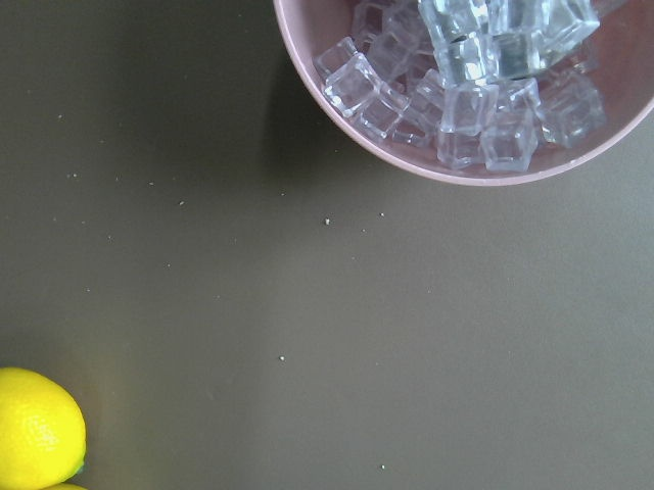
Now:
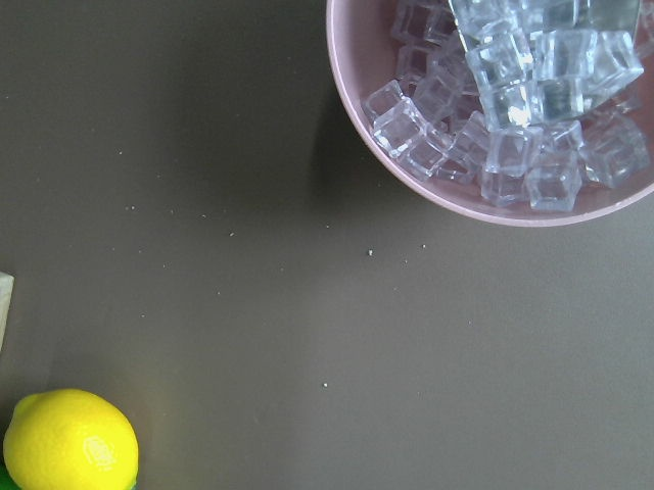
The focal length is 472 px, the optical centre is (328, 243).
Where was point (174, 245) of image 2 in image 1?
[120, 215]
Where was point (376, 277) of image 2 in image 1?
[333, 246]
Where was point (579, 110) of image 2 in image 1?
[536, 67]
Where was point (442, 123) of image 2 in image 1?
[399, 83]
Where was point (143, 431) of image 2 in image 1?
[92, 411]
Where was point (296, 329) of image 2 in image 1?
[251, 301]
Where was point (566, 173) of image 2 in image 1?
[521, 130]
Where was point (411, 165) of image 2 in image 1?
[365, 126]
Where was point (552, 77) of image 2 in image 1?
[506, 29]
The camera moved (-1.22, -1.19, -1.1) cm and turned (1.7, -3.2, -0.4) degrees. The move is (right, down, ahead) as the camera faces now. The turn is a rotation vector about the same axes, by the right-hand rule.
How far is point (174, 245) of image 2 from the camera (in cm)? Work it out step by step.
In image 1: (120, 215)
Lens distortion: small
Without the rotation = (120, 215) rotated by (-1.7, 3.2, 0.4) degrees = (151, 228)
Shift in x = 151 - 174 = -23 px
Pixels from centre = 151 - 328 = -177 px
Depth = (focal length × move right - pixels from centre × move ahead) / shift = (472 × (-1.22) - (-177) × (-1.1)) / (-23) = (-575.84 - 194.7) / (-23) = -770.54 / (-23) = 33.5 cm
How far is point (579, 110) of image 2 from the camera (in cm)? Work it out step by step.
In image 1: (536, 67)
Lens distortion: small
Without the rotation = (536, 67) rotated by (-1.7, 3.2, 0.4) degrees = (567, 80)
Shift in y = 80 - 110 = -30 px
Pixels from centre = 80 - 243 = -163 px
Depth = (focal length × move down - pixels from centre × move ahead) / shift = (472 × (-1.19) - (-163) × (-1.1)) / (-30) = (-561.68 - 179.3) / (-30) = -740.98 / (-30) = 24.7 cm
